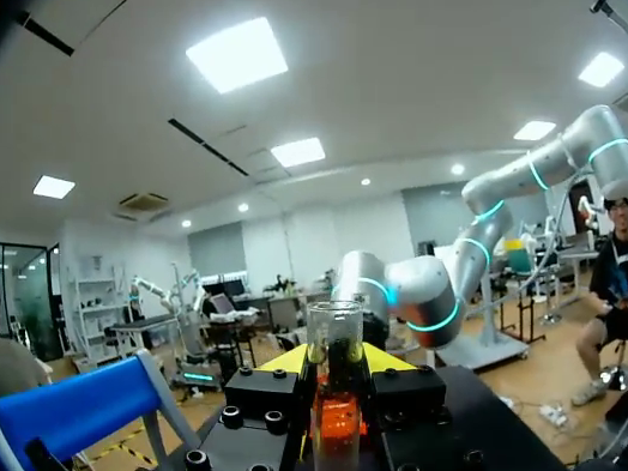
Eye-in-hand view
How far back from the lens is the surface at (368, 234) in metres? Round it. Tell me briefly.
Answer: The surface at (368, 234) is at a depth of 5.2 meters.
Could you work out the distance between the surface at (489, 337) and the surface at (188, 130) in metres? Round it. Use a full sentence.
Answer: The Euclidean distance from the surface at (489, 337) to the surface at (188, 130) measures 3.5 meters.
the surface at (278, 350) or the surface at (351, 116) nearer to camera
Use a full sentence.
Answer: Depth-wise, of the surface at (278, 350) and the surface at (351, 116), the nearer is the surface at (351, 116).
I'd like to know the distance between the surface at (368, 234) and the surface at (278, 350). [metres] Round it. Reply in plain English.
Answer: Straight-line distance, the surface at (368, 234) to the surface at (278, 350): 2.9 meters.
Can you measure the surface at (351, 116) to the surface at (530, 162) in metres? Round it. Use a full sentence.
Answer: The distance from the surface at (351, 116) to the surface at (530, 162) is 2.4 meters.
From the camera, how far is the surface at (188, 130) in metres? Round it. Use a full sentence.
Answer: The distance from the camera to the surface at (188, 130) is 2.2 meters.
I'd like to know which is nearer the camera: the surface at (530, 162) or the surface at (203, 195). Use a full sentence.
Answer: Of the surface at (530, 162) and the surface at (203, 195), the one in front from the camera's view is the surface at (530, 162).
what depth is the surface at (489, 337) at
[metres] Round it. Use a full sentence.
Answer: The surface at (489, 337) lies at roughly 1.8 meters from the camera.
